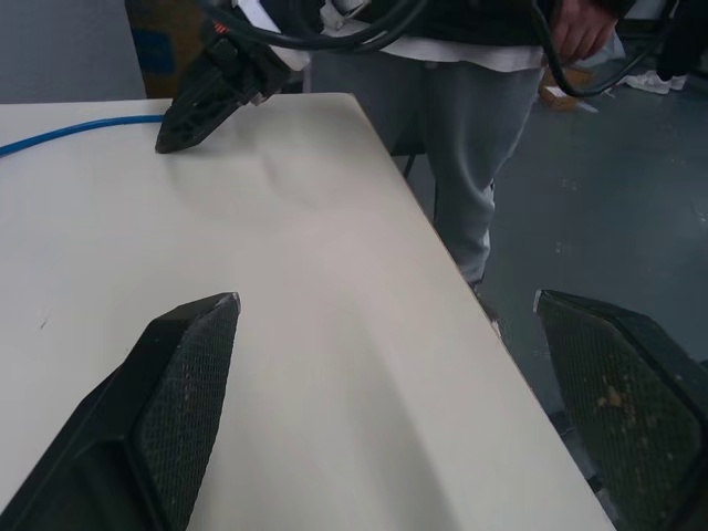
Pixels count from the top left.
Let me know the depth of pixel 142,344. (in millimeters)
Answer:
Approximately 72 mm.
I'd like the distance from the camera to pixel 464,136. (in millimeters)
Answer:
Approximately 725 mm.
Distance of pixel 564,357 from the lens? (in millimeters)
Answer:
Approximately 91 mm.
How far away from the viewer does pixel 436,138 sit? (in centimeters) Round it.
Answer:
Approximately 75 cm.
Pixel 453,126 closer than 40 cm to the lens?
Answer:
No.
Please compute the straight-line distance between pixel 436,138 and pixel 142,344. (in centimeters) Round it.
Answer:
Approximately 74 cm.
